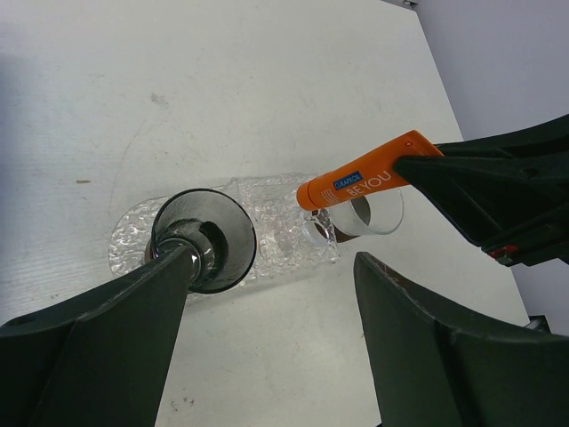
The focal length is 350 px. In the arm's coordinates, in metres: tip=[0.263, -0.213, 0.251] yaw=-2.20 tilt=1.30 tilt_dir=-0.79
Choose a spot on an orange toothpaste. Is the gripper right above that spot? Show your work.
Orange toothpaste: at (370, 173)
Spot straight below the gripper: (152, 309)
Gap right in the picture ≈ 0.102 m
Gap up in the picture ≈ 0.088 m
Picture right, in the arm's axes = (cos(yaw), sin(yaw)) = (cos(-2.20), sin(-2.20)) = (-0.589, -0.808)
Picture up, in the arm's axes = (-sin(yaw), cos(yaw)) = (0.808, -0.589)
Move = gap right × picture right + gap up × picture up = 0.102 × (-0.589, -0.808) + 0.088 × (0.808, -0.589) = (0.011, -0.134) m
Target = tip + move = (0.263, -0.213) + (0.011, -0.134) = (0.274, -0.347) m
Length of the move = √(0.011² + (-0.134)²) = 0.134 m
Lined up (within 0.02 m)? 0.134 ≥ 0.02, so no
